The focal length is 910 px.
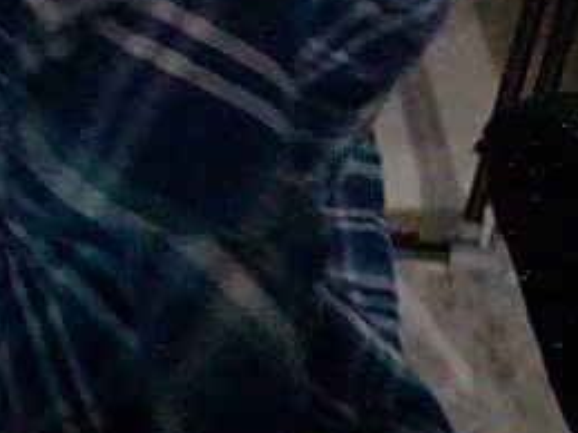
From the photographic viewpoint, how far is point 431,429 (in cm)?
11.5

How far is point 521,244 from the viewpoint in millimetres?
105

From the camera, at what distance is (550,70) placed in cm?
75.6

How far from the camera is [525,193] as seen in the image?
4.06 inches

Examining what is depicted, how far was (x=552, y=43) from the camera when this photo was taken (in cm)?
74.3

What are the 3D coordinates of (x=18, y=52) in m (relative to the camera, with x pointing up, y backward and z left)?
(0.019, -0.102, 0.032)

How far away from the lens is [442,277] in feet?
2.872

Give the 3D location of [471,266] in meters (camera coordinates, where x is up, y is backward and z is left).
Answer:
(-0.042, -0.872, -0.161)

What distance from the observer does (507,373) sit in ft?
2.788

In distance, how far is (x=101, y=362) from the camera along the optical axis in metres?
0.106

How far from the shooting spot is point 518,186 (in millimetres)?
104
